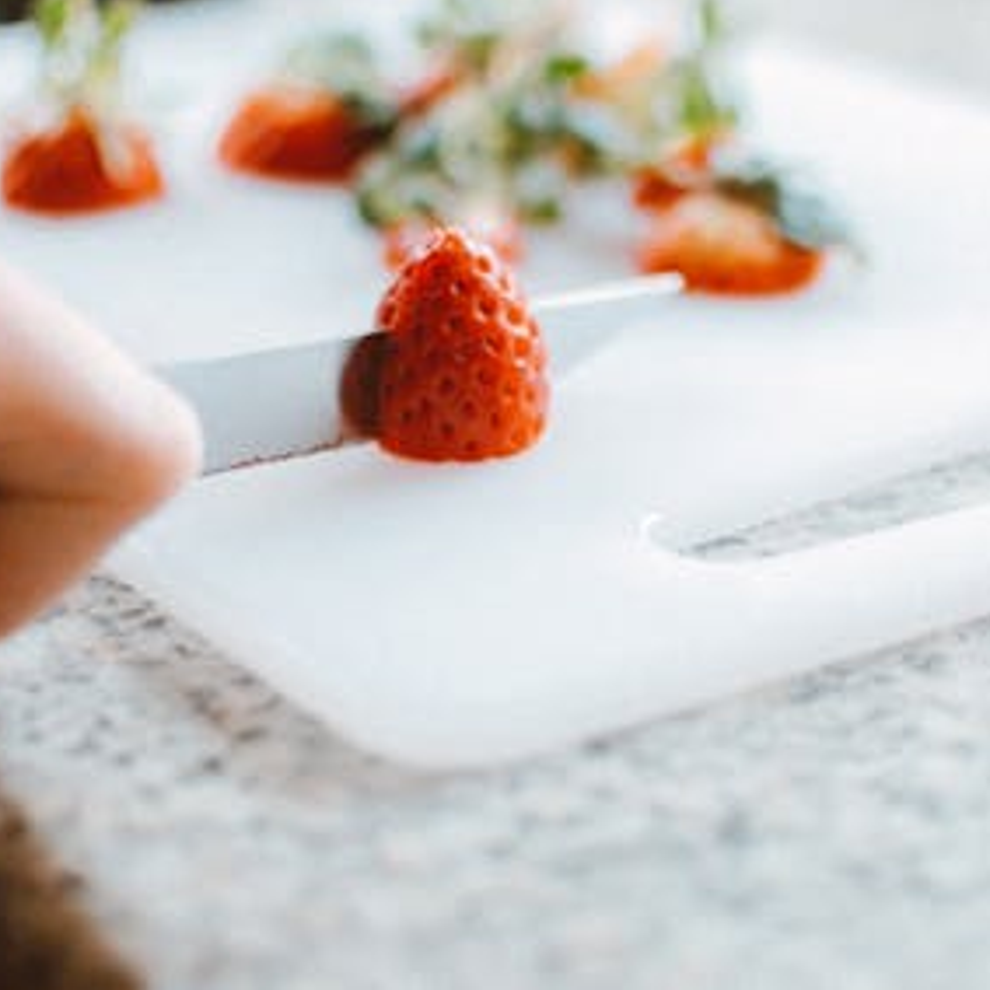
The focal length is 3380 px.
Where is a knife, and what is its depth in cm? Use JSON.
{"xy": [341, 372], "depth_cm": 48.4}
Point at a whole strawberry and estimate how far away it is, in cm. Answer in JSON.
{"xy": [460, 358], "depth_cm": 48.0}
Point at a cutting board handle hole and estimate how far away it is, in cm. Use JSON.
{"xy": [981, 481], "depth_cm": 49.4}
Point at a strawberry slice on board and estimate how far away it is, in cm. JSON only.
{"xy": [82, 110], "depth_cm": 62.7}
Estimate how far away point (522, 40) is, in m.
0.68
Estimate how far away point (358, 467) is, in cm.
48.2
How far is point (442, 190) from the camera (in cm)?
60.2
